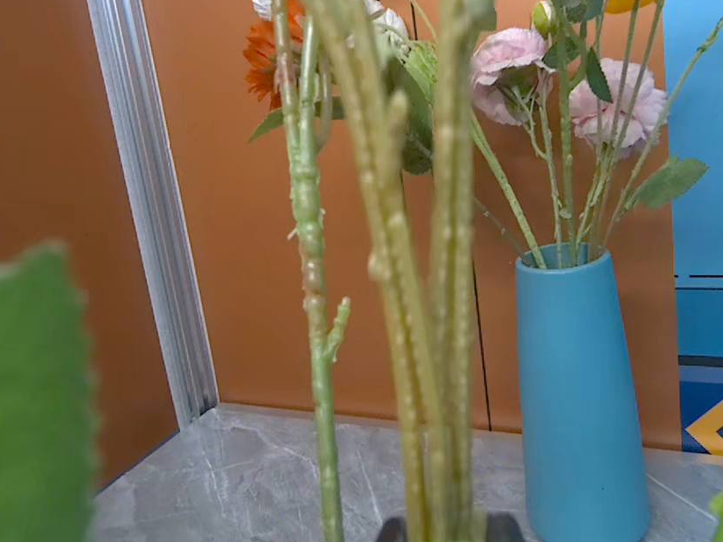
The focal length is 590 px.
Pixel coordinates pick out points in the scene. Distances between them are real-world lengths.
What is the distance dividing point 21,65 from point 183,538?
0.482 m

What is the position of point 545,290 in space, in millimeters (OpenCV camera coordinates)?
(134, 12, 412)

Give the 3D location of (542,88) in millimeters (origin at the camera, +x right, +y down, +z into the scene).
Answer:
(155, -146, 472)

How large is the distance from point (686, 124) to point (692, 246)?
10.7 centimetres

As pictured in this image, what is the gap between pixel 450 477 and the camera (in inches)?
3.37

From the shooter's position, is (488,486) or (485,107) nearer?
(485,107)

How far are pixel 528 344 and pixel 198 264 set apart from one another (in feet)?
1.692

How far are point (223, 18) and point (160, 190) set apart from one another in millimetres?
223

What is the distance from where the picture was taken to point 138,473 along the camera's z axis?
0.709 meters

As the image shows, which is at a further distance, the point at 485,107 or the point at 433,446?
the point at 485,107

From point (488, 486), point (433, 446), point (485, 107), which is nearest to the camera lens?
point (433, 446)

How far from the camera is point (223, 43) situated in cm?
70.3

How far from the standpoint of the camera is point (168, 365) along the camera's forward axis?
84.4 cm

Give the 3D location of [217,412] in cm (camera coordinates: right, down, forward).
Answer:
(-17.5, 16.3, 80.7)

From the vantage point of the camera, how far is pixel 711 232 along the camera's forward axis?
0.502m

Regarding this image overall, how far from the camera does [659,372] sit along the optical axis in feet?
1.846

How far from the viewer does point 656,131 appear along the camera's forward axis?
398 mm

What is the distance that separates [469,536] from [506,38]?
1.470 feet

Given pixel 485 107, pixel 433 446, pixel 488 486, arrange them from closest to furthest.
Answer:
1. pixel 433 446
2. pixel 485 107
3. pixel 488 486

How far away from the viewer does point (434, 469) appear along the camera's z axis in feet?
0.280

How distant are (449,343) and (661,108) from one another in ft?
1.317

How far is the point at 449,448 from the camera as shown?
0.281 ft
